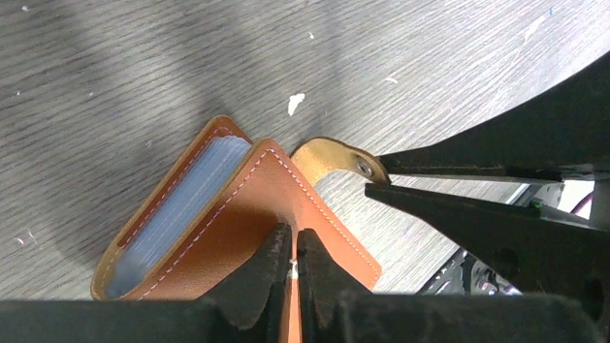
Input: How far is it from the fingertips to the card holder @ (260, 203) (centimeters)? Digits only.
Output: 2.0
